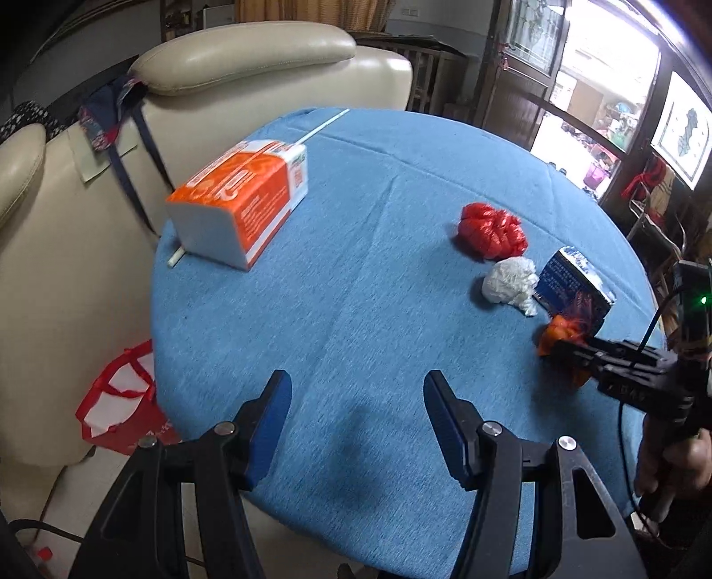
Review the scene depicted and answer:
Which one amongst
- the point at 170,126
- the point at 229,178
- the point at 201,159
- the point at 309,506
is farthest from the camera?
the point at 201,159

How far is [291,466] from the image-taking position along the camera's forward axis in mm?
147

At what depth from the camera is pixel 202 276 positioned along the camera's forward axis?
0.745 feet

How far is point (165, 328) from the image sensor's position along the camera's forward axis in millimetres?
193

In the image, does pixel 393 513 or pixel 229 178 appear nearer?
pixel 393 513

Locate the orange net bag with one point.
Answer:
[559,332]

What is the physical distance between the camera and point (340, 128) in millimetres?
453

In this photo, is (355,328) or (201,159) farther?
(201,159)

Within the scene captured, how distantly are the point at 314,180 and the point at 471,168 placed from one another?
27.4 cm

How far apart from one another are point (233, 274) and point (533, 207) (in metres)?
0.439

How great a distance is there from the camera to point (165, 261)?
23.5cm

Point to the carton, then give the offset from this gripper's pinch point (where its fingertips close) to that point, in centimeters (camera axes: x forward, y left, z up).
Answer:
(570, 281), offset (7.7, -21.3, 5.9)

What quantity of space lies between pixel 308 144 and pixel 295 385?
0.397 metres

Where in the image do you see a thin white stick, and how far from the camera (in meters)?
[321,127], 0.452 meters

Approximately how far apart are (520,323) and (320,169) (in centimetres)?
31.7

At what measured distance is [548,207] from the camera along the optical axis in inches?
14.40

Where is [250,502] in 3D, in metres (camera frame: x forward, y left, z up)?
(0.129, 0.065, -0.122)

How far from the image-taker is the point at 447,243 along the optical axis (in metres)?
0.276

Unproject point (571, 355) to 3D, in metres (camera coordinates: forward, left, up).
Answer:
(0.177, -0.184, -0.042)

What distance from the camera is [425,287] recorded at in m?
0.238

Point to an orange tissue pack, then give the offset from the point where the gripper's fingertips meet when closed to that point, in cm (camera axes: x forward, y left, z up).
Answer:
(240,205), offset (5.4, 8.6, 11.1)

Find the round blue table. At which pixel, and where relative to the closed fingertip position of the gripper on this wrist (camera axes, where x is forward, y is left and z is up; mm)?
(334,290), offset (98, 17, 48)
